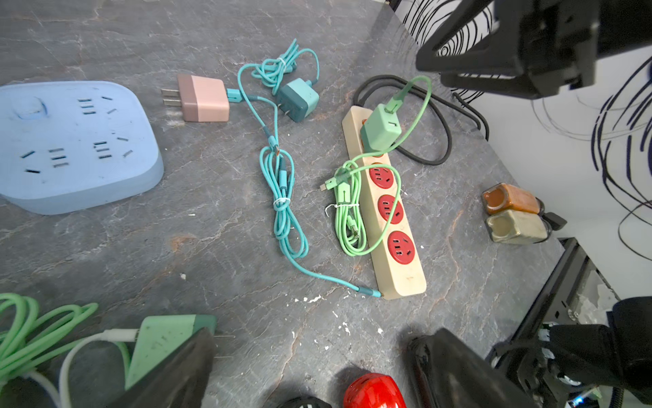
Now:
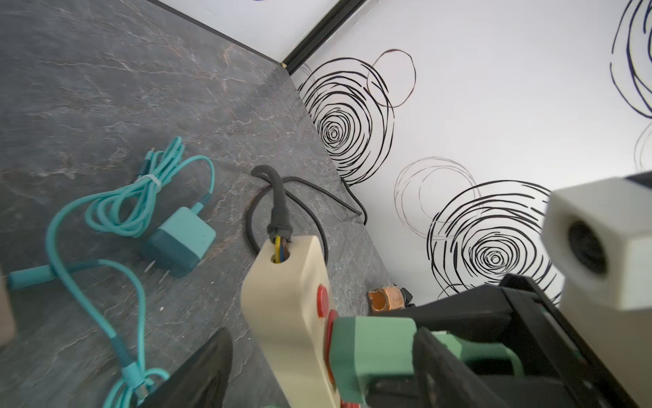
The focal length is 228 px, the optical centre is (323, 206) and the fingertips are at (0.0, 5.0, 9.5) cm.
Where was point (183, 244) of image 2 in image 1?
[301, 96]
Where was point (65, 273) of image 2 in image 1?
[246, 98]
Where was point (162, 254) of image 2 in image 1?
[289, 100]
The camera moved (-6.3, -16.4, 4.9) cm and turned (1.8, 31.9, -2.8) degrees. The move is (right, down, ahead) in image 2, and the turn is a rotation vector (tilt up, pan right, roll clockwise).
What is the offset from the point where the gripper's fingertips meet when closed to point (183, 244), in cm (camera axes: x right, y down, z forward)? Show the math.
Same point in image 1: (301, 96)
Lens distortion: small
Corrected for the turn = (301, 96) rotated by (-1.8, -31.9, 2.8) degrees = (158, 75)
Disparity in y = 75 − 244 = -169 px
Pixels from centre = 75 − 206 = -131 px
Depth = (focal length × move down − pixels from centre × move ahead) / disparity = (228 × (-16.4) − (-131) × 4.9) / (-169) = (-3739.2 − (-641.9)) / (-169) = -3097.3 / (-169) = 18.3 cm
Right of the camera ≈ -11.3 cm
Down from the camera ≈ 2.9 cm
From the fingertips = (right, down, depth) − fingertips = (-11.3, 2.9, 18.3) − (0.0, 5.0, 9.5) = (-11.3, -2.1, 8.8) cm
Between the fingers? no
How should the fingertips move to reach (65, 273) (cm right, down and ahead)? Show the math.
Same point in image 1: (246, 98)
Lens distortion: small
Corrected for the turn = (246, 98) rotated by (-1.8, -31.9, 2.8) degrees = (60, 49)
Disparity in y = 49 − 273 = -224 px
Pixels from centre = 49 − 206 = -157 px
Depth = (focal length × move down − pixels from centre × move ahead) / disparity = (228 × (-16.4) − (-157) × 4.9) / (-224) = (-3739.2 − (-769.3)) / (-224) = -2969.9 / (-224) = 13.3 cm
Right of the camera ≈ -15.1 cm
Down from the camera ≈ 3.7 cm
From the fingertips = (right, down, depth) − fingertips = (-15.1, 3.7, 13.3) − (0.0, 5.0, 9.5) = (-15.1, -1.3, 3.8) cm
Between the fingers? no
